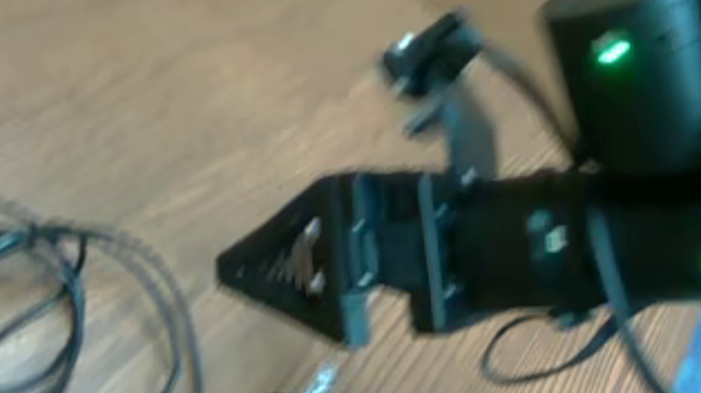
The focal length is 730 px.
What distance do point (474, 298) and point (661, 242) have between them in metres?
0.075

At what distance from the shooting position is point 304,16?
2.605ft

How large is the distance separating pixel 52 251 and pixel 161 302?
82 mm

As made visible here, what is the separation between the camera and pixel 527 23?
0.869m

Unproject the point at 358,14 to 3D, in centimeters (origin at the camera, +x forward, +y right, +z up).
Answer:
(85.0, 0.8, 21.5)

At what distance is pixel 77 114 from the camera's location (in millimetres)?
564

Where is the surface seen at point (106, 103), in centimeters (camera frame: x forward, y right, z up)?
(58.5, -20.1, 7.6)

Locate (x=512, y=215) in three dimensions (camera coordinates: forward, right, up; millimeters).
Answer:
(291, 64, -7)

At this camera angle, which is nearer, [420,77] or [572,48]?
[572,48]

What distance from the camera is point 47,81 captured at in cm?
56.9

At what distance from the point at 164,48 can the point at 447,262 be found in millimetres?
454

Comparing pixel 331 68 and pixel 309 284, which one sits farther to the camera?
pixel 331 68

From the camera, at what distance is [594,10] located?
0.238 m

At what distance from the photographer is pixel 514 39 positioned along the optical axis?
2.914 ft

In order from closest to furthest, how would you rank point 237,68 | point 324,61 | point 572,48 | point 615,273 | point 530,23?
point 572,48, point 615,273, point 237,68, point 324,61, point 530,23

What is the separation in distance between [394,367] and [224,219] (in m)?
0.176

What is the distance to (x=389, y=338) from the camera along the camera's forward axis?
587 millimetres

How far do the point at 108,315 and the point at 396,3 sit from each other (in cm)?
57.9

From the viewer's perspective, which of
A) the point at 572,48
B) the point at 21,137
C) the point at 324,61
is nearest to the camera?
the point at 572,48

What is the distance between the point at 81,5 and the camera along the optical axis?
0.637 metres

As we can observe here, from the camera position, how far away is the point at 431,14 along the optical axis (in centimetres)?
93.2

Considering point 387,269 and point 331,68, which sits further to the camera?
point 331,68

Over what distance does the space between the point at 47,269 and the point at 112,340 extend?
0.066 meters
